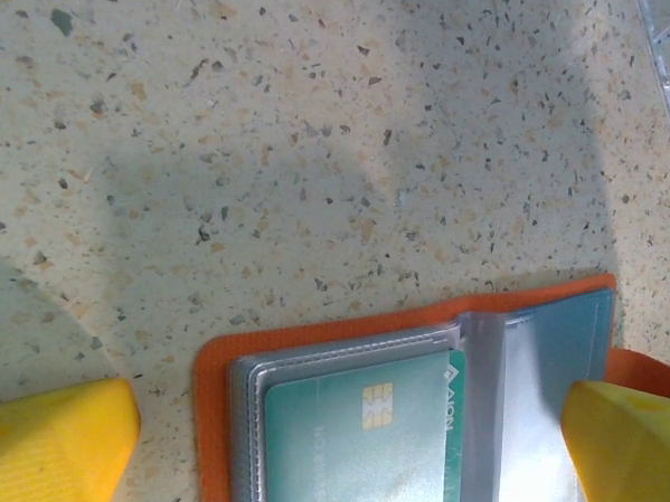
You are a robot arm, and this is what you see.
If I'm looking through this camera, how far away is the spot at pixel 547,281? -> about 0.145m
So how far away from us is the spot at pixel 154,484 in this picture? -> about 0.099m
How far is the spot at pixel 227,354 from the spot at pixel 176,58? -> about 0.065m
What's the z-distance of the spot at pixel 436,29 from the camera? -> about 0.114m
